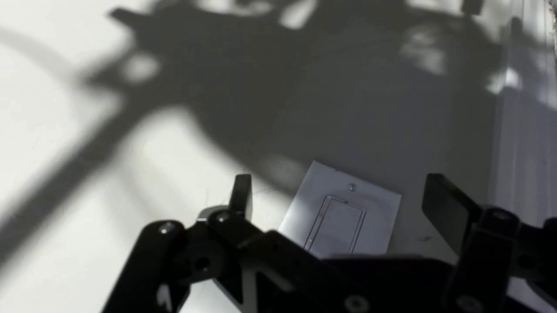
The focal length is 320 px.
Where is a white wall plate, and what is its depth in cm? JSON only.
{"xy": [341, 214], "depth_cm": 25.7}
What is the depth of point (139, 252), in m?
0.095
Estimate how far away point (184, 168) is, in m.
0.281
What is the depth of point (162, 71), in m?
0.350
